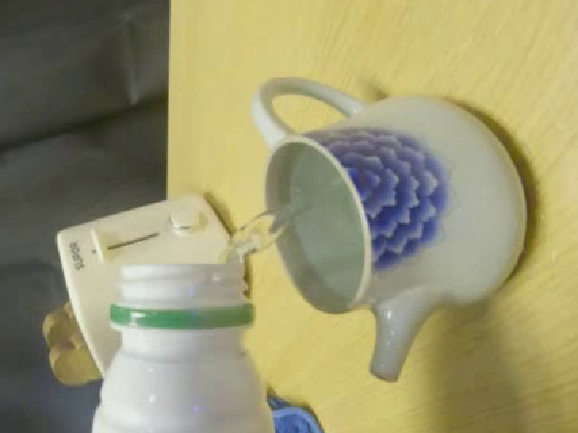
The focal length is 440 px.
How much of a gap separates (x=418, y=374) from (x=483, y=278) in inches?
4.89

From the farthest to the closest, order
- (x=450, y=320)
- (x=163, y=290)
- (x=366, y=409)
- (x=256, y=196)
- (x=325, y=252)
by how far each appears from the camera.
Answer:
(x=256, y=196), (x=366, y=409), (x=450, y=320), (x=325, y=252), (x=163, y=290)

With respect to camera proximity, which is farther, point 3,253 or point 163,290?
point 3,253

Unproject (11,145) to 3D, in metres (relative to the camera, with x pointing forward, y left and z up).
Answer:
(0.626, 0.446, 0.166)

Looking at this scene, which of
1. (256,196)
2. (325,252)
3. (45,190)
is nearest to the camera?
(325,252)

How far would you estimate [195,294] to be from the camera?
0.321ft

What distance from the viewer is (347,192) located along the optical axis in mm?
143

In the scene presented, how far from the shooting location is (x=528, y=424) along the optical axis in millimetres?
169

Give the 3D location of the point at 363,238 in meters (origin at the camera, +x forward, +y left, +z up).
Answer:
(0.137, -0.024, -0.007)

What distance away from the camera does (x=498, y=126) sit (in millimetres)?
170

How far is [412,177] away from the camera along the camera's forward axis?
145mm

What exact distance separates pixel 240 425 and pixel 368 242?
73 millimetres

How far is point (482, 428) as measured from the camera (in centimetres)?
19.7

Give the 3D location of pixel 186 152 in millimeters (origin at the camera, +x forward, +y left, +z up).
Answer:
(553, 127, 98)

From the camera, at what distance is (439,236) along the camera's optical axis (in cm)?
14.5

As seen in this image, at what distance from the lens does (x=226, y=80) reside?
15.80 inches

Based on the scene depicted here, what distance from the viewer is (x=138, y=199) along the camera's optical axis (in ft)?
2.465

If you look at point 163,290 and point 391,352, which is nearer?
point 163,290

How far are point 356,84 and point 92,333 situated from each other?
29.9 cm

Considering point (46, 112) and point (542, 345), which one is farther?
point (46, 112)

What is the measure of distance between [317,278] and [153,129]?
65.4 centimetres

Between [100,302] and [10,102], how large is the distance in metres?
0.480

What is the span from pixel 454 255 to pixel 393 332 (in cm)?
3.9
